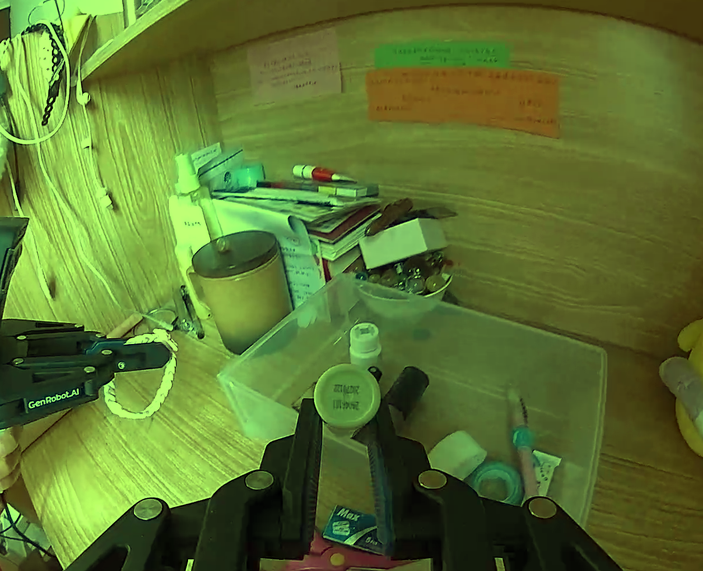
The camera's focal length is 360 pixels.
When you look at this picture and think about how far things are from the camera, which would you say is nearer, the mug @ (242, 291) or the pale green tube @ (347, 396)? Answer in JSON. {"result": "pale green tube"}
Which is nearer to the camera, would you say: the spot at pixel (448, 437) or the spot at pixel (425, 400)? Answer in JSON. {"result": "spot at pixel (448, 437)"}
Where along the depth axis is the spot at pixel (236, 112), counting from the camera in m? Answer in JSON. {"result_m": 0.48}
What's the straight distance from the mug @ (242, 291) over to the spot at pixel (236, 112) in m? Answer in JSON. {"result_m": 0.31}
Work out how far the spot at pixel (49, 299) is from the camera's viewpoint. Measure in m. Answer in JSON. {"result_m": 0.33}
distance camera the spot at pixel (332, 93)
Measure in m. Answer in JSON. {"result_m": 0.39}
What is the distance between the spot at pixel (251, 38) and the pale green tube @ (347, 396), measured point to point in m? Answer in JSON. {"result_m": 0.46}
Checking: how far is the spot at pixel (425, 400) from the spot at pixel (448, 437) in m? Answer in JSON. {"result_m": 0.08}
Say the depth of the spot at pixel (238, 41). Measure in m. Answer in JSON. {"result_m": 0.38}
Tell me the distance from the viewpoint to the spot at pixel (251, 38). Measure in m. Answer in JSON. {"result_m": 0.37}
